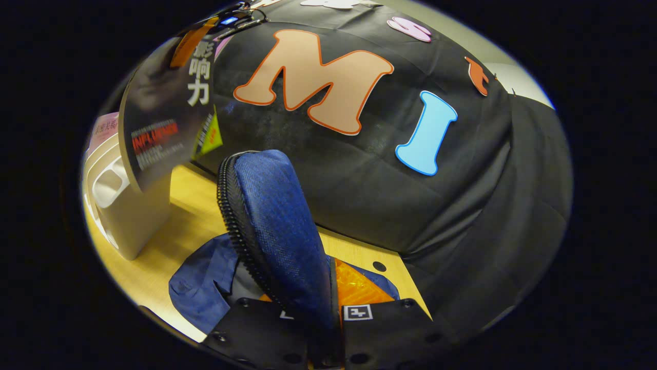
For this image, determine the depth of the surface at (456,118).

About 15.1 inches.

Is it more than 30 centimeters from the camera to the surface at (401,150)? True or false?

True.

